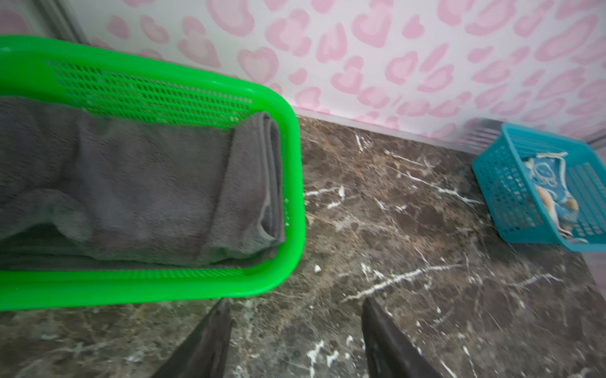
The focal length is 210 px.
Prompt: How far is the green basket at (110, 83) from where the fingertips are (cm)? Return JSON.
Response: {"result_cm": 35.1}

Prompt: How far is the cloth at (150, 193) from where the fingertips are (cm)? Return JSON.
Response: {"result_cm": 25.1}

